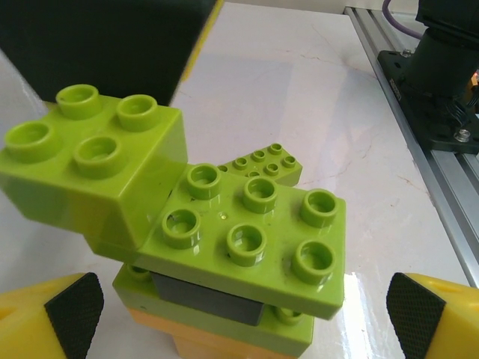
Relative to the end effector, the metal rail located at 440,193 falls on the right.
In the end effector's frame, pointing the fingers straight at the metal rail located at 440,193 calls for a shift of 0.160 metres right and 0.041 metres down.
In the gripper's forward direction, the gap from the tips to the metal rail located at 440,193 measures 0.140 metres.
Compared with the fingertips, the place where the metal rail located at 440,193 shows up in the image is higher.
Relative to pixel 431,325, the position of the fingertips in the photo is higher.
